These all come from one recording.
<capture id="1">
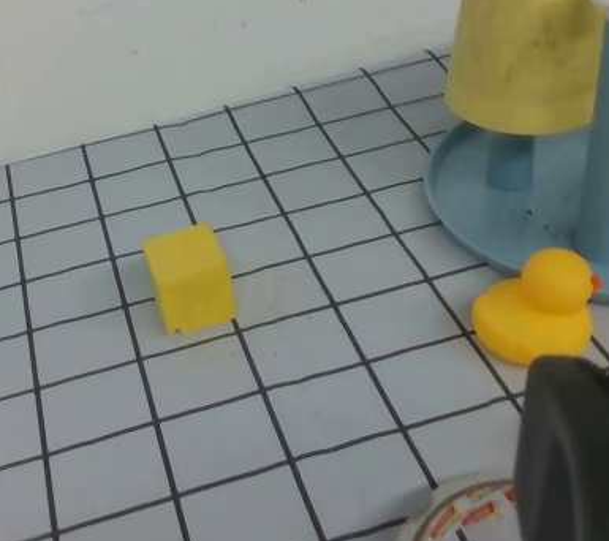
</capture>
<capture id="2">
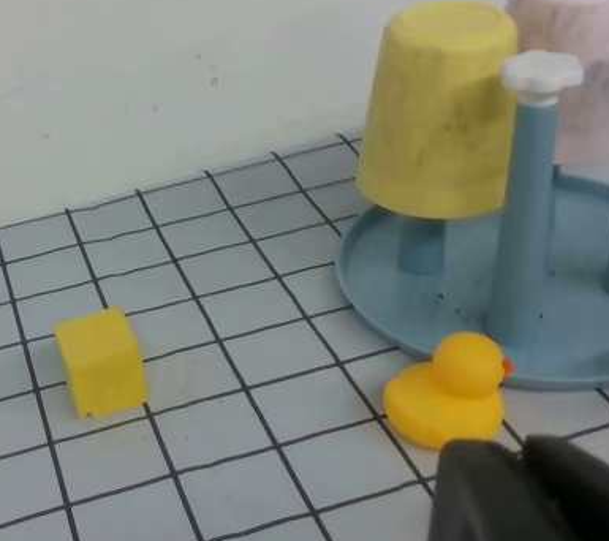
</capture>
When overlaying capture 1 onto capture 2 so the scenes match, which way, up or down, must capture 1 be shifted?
down
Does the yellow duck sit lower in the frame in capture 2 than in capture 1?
yes
